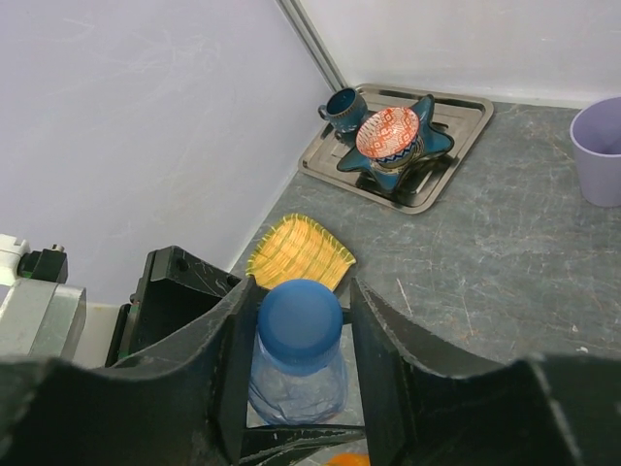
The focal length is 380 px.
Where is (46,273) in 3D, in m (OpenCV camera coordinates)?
(-0.103, 0.016, 0.148)

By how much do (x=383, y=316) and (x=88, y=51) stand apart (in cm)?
67.8

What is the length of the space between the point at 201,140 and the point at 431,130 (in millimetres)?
440

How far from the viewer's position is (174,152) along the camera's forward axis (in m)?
0.727

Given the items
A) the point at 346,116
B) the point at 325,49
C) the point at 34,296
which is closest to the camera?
the point at 34,296

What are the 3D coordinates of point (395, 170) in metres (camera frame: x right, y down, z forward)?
(0.155, -0.113, 0.675)

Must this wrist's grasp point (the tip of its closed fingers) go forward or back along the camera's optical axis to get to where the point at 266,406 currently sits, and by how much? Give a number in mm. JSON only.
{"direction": "forward", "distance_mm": 38}

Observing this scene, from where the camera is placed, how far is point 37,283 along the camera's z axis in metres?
0.141

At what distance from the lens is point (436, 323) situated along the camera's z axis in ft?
1.772

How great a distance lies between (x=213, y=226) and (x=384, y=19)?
0.536 meters

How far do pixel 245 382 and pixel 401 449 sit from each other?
55 mm

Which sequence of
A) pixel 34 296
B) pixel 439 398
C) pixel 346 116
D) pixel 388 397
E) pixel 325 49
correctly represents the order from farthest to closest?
pixel 325 49
pixel 346 116
pixel 34 296
pixel 388 397
pixel 439 398

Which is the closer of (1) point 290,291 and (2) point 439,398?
(2) point 439,398

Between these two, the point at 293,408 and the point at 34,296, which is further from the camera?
the point at 293,408

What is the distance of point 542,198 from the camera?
1.794 ft

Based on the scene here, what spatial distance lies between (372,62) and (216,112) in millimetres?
351

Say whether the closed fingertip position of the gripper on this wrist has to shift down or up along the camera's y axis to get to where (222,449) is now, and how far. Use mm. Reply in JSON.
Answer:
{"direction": "down", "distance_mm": 26}

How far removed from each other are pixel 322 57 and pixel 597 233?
2.150 ft

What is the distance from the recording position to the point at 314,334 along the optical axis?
5.40 inches

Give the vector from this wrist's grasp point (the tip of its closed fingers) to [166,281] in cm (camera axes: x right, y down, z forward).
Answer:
(-7.2, 0.4, 4.8)

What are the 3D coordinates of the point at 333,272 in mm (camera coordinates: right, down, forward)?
(42, 65, 647)

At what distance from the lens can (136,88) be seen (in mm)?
647

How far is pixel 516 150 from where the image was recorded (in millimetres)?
605

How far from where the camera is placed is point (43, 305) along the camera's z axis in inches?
5.42

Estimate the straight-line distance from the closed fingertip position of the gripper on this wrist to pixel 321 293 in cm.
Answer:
0.8

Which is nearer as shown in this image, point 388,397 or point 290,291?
point 388,397

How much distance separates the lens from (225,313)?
105 mm
